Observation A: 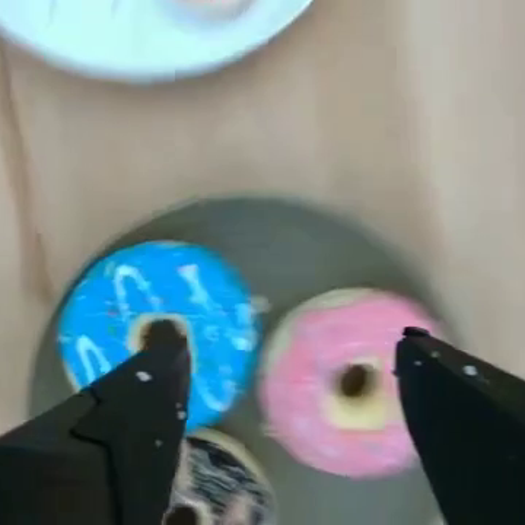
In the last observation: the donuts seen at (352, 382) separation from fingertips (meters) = 0.089
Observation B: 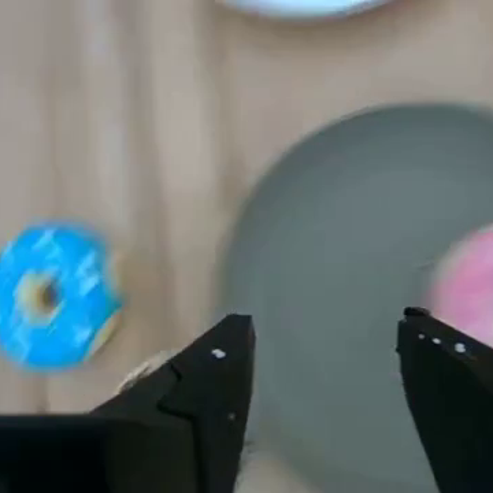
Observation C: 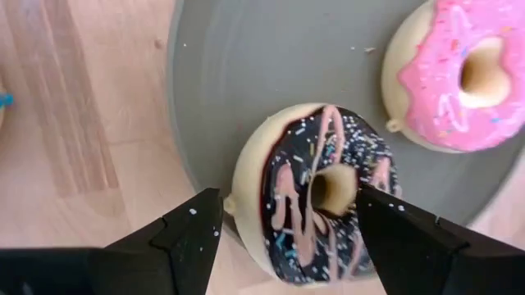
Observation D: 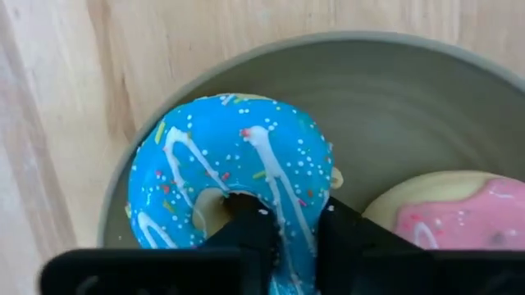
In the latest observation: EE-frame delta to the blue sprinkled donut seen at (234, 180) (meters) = left 0.020 / up 0.018 / back 0.023
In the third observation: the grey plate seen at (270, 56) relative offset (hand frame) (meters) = left 0.007 / up 0.052 / forward 0.037
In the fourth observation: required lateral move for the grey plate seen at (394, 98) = right
